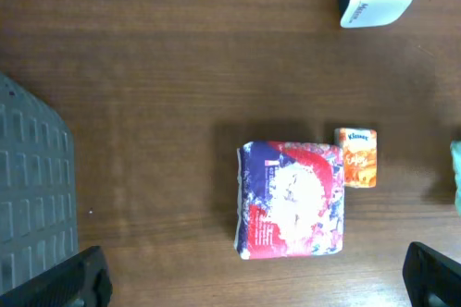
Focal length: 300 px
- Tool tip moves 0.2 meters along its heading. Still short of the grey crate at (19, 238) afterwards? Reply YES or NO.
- NO
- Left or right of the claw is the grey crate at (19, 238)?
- Pretty sure it's left.
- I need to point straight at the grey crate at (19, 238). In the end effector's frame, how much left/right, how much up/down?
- Move 0.183 meters left and 0.086 meters down.
